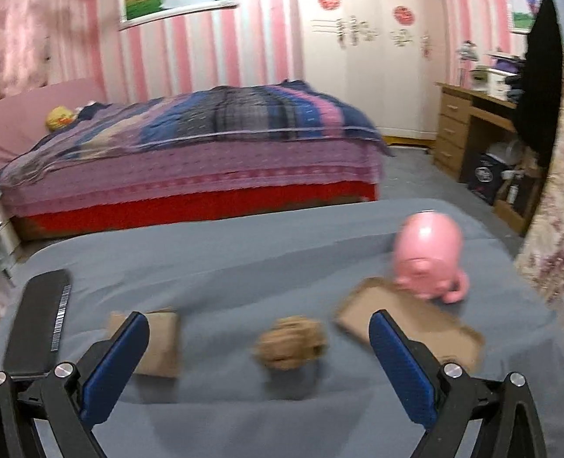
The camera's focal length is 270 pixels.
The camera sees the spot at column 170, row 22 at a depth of 2.07 metres.
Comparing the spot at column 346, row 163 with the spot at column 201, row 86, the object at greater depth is the spot at column 201, row 86.
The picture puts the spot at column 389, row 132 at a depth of 2.43 metres.
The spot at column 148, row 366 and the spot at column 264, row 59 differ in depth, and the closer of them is the spot at column 148, row 366.
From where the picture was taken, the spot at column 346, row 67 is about 2.07 metres away.
